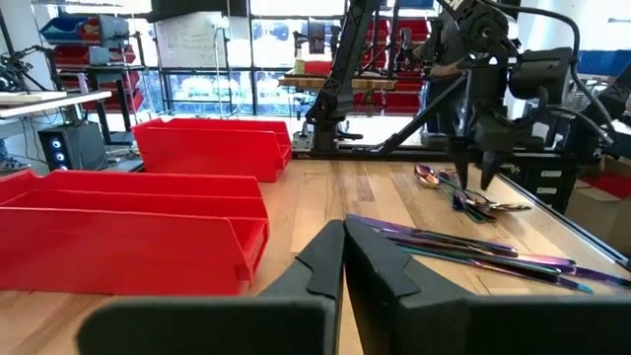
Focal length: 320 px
Ranking pixel (438, 266) and pixel (165, 79) by distance from the camera, which comes out farther? Pixel (165, 79).
Which one's further back, pixel (376, 211) or pixel (10, 129)? Pixel (10, 129).
What's the camera depth reading for pixel (146, 76)? Don't use digits. Three hundred fifty-two centimetres.
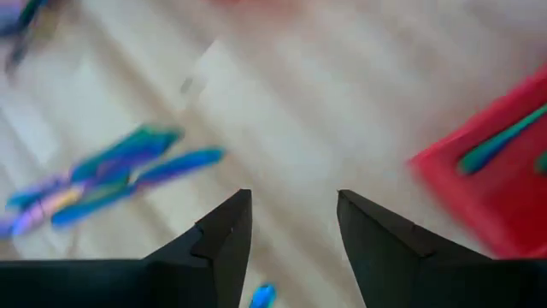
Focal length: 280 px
Ranking pixel (455, 37) and pixel (343, 202) by distance from the camera, which comes out farther? Pixel (455, 37).
Which one's further back, pixel (185, 108) or pixel (427, 120)? Pixel (185, 108).
What's the camera depth reading for pixel (341, 155)? Don't use digits. Twenty-five centimetres.
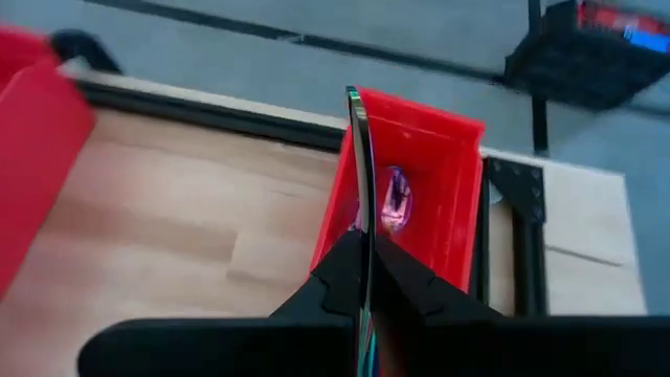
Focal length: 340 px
Ranking pixel (460, 212) and pixel (513, 120) by distance from the camera, which comes out farther? Pixel (513, 120).
What's the camera depth reading for pixel (102, 72)? Don't use digits. Thirty-six centimetres.
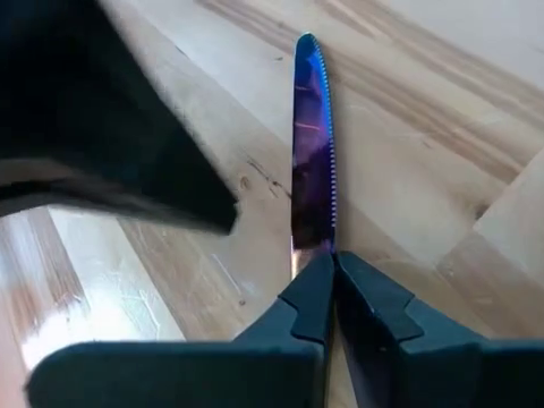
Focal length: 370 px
Ranking pixel (423, 73) and pixel (16, 349) by distance from the camera, which comes out farther? Pixel (16, 349).
What's the camera depth reading for pixel (383, 81)? Don't use digits. Eleven centimetres.
